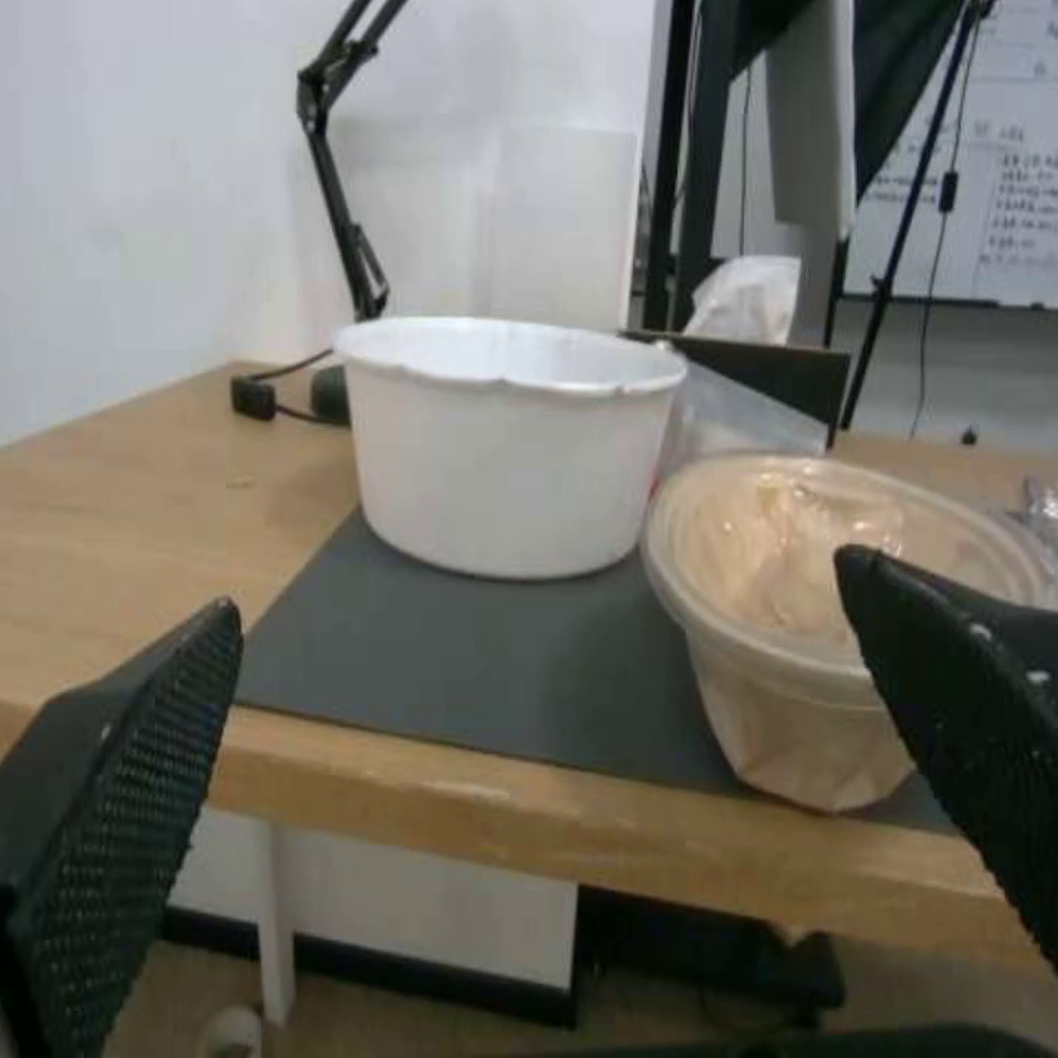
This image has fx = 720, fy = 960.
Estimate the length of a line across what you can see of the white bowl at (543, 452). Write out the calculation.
Actual size ≈ 18.2 cm
Opposite edges: (354, 434), (655, 464)
Size in pixels = √((655 - 354)² + (464 - 434)²) = 302 px
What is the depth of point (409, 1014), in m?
1.109
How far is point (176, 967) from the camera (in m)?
1.155
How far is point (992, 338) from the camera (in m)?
2.543
